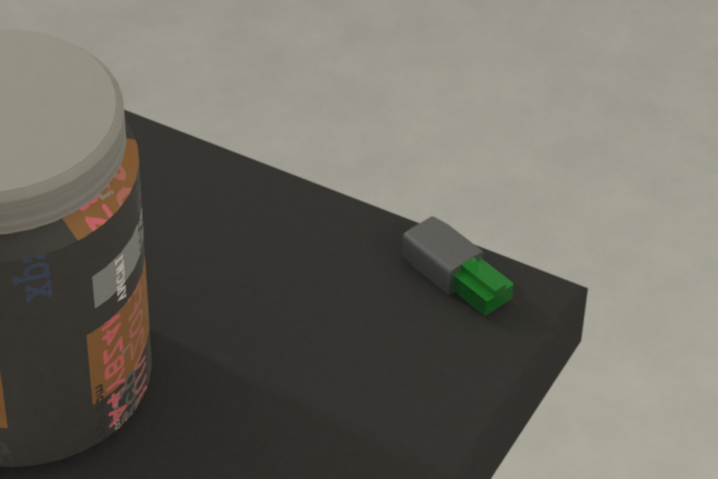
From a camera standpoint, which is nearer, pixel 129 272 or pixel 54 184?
pixel 54 184

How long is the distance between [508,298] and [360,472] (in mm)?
81

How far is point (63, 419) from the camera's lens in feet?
2.044

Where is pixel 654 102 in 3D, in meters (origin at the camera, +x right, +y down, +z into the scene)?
(0.264, -0.122, 2.005)

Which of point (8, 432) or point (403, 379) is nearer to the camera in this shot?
point (8, 432)

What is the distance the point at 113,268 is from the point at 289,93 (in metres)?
1.409

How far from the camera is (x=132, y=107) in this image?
1985 mm

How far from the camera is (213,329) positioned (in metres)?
0.679

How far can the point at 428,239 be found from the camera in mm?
693

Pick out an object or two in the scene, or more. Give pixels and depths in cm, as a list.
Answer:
- plug (455, 265): 68.5 cm

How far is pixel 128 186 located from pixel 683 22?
5.082ft

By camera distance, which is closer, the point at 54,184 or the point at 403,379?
the point at 54,184

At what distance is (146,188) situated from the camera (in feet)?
2.376

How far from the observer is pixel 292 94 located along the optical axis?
78.83 inches

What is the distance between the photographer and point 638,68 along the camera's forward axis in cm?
203.9

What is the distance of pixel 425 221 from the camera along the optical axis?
0.700m

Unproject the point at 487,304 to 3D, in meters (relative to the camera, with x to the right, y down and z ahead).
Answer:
(0.039, 0.020, 0.680)

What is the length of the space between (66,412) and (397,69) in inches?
56.21
